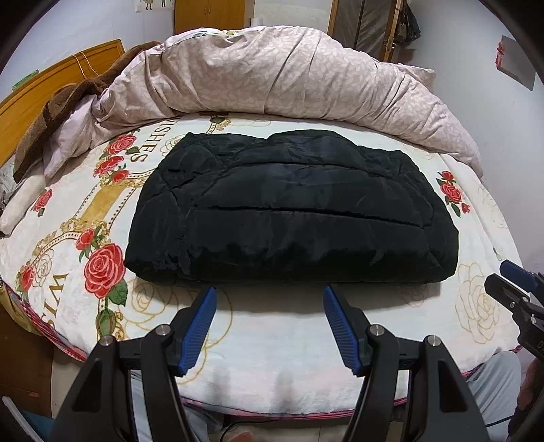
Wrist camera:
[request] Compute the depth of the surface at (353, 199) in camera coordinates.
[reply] 21.9cm
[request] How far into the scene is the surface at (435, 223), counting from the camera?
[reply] 24.6cm
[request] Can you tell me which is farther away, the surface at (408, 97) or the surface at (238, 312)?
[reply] The surface at (408, 97)
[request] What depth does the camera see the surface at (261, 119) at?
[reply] 56.8cm
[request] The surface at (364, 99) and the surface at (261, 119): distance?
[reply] 33.4cm
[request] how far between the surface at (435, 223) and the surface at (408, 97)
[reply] 59.8cm
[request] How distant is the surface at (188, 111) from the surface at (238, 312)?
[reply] 62.8cm
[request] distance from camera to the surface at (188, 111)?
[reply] 56.0cm
